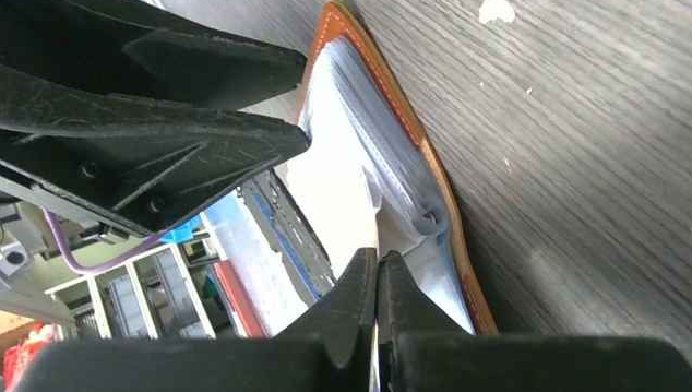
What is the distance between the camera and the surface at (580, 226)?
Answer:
Estimated at 10.2 cm.
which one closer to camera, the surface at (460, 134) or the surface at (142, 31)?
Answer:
Looks like the surface at (460, 134).
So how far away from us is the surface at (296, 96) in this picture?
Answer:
The surface at (296, 96) sits about 23.9 cm away.
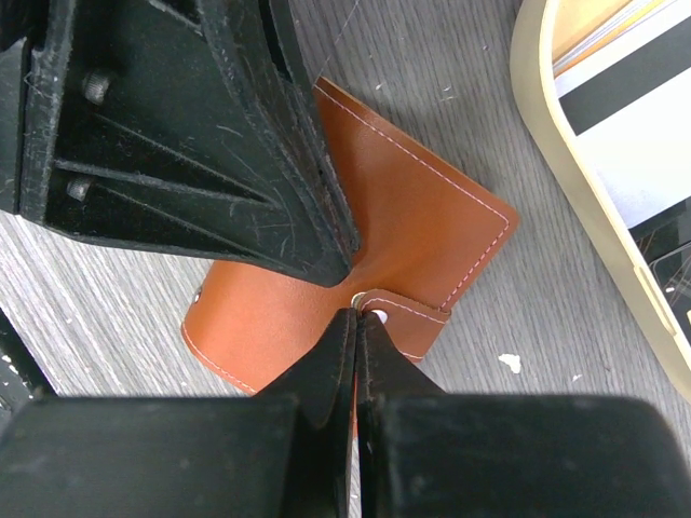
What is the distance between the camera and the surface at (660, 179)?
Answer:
Estimated at 13.9 cm.
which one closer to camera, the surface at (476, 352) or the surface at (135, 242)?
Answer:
Looks like the surface at (135, 242).
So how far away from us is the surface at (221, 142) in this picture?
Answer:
The surface at (221, 142) sits about 10.2 cm away.
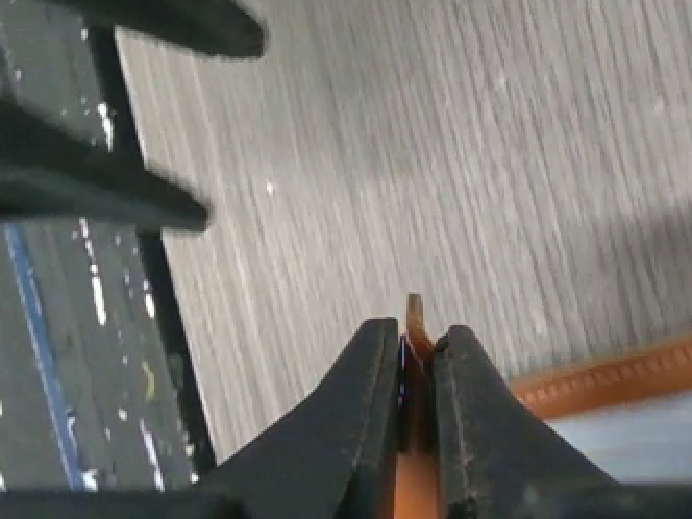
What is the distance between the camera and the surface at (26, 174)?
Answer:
Estimated at 15.1 cm.
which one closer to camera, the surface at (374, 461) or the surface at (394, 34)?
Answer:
Looks like the surface at (374, 461).
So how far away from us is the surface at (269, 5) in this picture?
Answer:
The surface at (269, 5) sits about 23.0 cm away.
